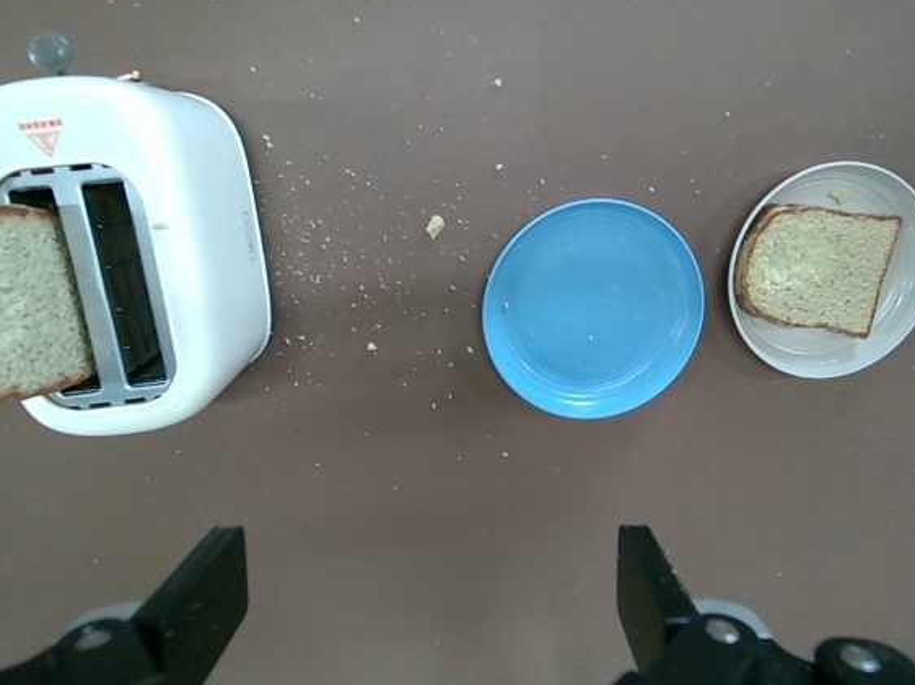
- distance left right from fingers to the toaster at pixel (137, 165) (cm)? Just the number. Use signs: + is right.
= -18.8
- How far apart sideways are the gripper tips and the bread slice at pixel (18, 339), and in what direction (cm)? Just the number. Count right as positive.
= -23.9
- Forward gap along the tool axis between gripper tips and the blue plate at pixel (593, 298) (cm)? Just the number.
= 40.9
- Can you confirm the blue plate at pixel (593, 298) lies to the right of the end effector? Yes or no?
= Yes.
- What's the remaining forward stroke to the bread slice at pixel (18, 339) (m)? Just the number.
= 0.179
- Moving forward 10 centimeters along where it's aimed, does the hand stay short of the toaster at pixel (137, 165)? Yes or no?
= Yes.
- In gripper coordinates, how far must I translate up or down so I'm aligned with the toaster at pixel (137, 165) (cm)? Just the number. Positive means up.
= 12.4
